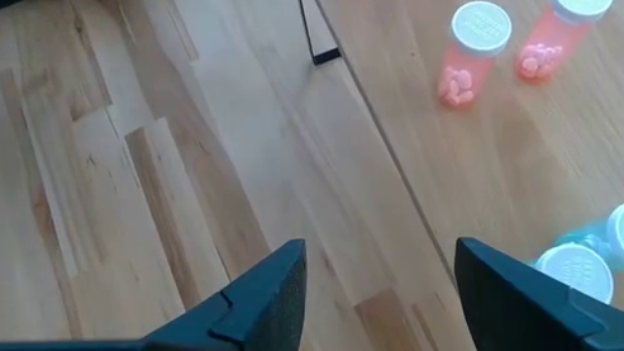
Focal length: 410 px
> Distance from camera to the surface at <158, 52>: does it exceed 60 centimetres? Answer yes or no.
No
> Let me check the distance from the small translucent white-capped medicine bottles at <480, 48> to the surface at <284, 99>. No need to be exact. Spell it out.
Twenty-six centimetres
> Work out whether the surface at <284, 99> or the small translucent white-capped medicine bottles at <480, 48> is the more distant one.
The surface at <284, 99>
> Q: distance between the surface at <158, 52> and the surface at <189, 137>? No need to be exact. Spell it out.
Eleven centimetres
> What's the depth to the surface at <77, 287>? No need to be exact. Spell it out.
Thirty-eight centimetres
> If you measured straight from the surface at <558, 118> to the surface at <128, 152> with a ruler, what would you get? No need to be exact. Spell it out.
Thirty-seven centimetres
